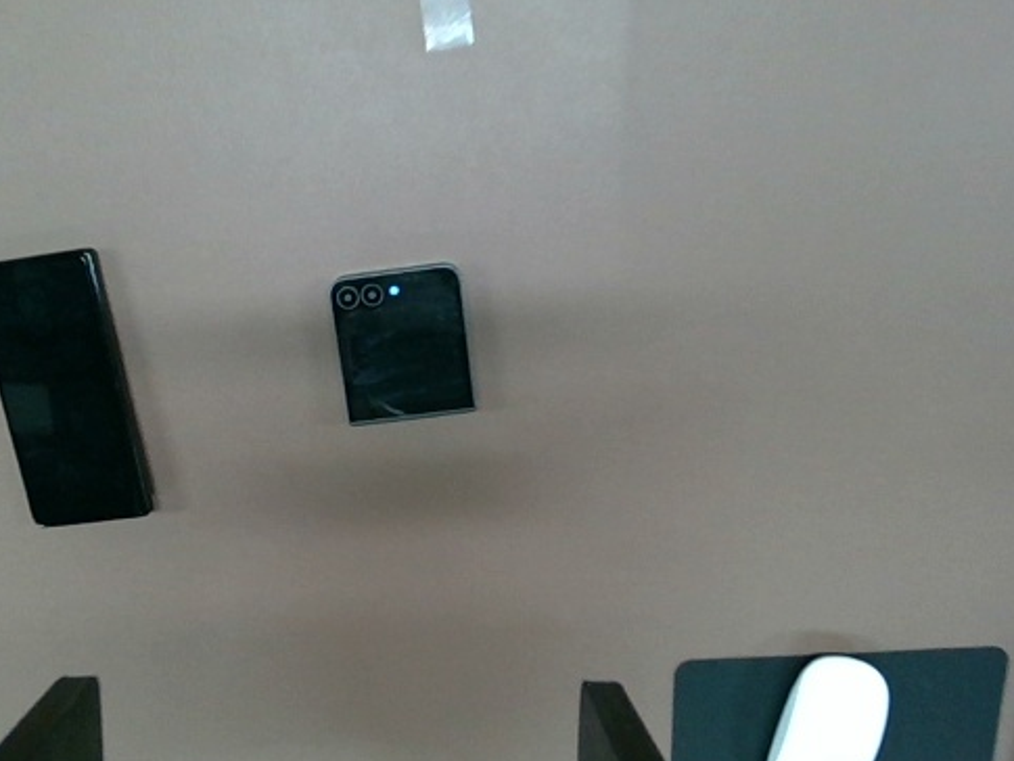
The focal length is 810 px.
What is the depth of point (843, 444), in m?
0.463
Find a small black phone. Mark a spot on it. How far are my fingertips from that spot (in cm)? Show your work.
Where the fingertips would meet: pixel (342, 700), depth ≈ 16.4 cm
Small black phone: pixel (44, 316), depth ≈ 45.1 cm
Ahead = object depth - fingertip depth = 45.1 - 16.4 = 28.7 cm
Right of the fingertips ≈ -18.4 cm
Down from the fingertips ≈ -10.5 cm
Total distance = √(ahead² + right² + down²) = √(28.7² + (-18.4)² + (-10.5)²) = 35.7 cm
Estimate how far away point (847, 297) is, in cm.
44.0
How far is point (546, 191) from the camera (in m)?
0.429
